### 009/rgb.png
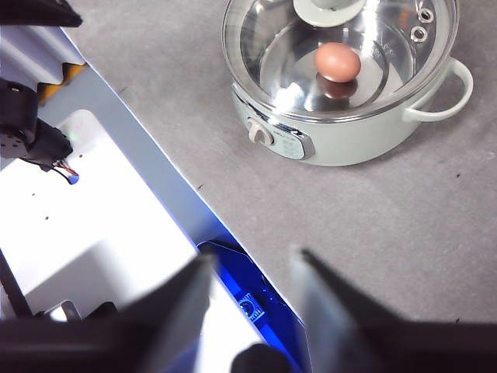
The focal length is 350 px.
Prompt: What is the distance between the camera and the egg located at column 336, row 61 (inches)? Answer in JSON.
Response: {"value_in": 16.4}

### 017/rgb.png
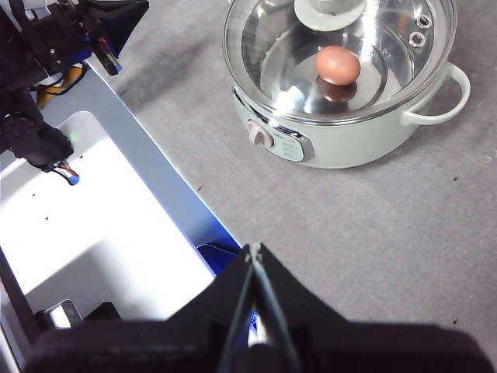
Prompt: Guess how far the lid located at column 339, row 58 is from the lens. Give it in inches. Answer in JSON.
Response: {"value_in": 16.5}

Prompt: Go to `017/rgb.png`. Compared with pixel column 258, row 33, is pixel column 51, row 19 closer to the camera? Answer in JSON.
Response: {"value": true}

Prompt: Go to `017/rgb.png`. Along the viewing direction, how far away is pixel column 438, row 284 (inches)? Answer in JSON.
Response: {"value_in": 15.5}

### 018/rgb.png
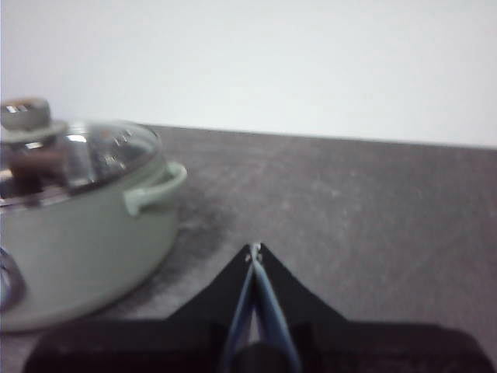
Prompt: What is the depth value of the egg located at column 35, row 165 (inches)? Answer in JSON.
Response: {"value_in": 13.1}

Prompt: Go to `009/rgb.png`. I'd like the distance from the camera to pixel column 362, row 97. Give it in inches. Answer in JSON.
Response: {"value_in": 17.6}

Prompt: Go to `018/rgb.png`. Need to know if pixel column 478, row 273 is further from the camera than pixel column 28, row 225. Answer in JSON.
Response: {"value": true}

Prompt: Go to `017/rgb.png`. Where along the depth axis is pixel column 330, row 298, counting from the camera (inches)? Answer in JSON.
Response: {"value_in": 16.2}

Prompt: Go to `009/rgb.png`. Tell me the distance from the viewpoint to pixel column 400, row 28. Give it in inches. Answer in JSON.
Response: {"value_in": 16.1}

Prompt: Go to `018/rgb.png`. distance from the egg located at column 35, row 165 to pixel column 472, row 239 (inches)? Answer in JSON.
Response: {"value_in": 19.0}

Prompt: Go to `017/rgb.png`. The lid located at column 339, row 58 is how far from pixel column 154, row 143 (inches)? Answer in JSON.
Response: {"value_in": 11.3}

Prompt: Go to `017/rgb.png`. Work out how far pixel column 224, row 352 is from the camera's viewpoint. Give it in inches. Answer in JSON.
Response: {"value_in": 2.8}

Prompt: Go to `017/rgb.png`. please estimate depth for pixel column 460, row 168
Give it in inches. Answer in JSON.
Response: {"value_in": 16.9}

